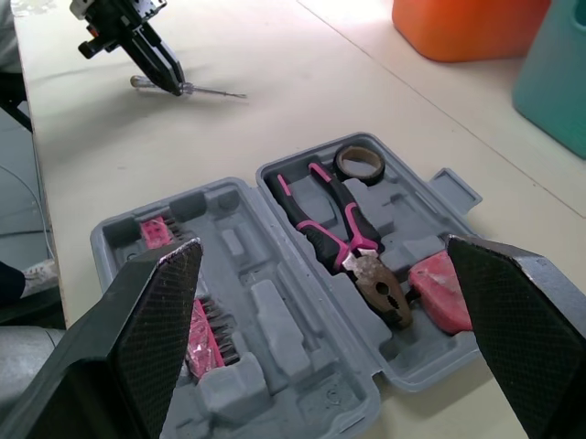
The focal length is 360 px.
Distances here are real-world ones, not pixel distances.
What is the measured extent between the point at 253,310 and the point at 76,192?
0.19 meters

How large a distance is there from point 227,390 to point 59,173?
25.3 cm

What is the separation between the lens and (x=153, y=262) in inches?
2.95

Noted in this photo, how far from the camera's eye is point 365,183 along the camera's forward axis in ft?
1.01

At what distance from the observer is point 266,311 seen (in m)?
0.23

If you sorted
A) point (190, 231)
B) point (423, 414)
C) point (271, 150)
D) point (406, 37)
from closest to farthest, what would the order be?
1. point (423, 414)
2. point (190, 231)
3. point (271, 150)
4. point (406, 37)

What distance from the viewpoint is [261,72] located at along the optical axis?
421 mm

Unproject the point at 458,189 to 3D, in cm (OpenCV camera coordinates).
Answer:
(13.1, -2.2, 28.2)

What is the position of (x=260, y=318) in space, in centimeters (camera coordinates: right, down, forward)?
(-1.9, 6.2, 22.2)

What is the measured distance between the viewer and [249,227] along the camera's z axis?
27.4cm

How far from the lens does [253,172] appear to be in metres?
0.32

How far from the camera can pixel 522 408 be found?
0.07 metres

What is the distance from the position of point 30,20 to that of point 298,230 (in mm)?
513

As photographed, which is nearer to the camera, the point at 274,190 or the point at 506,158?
the point at 274,190

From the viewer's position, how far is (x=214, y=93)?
389mm

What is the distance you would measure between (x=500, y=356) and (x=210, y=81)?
398 mm

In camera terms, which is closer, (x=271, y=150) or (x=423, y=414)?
(x=423, y=414)

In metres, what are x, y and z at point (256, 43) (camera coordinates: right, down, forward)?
(-0.044, -0.225, 0.465)

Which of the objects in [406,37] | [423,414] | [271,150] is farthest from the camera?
[406,37]

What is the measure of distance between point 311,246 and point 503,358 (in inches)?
7.26

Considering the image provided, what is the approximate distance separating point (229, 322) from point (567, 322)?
193 mm

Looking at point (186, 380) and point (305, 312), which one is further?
point (305, 312)

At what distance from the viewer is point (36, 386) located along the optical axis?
0.177 feet
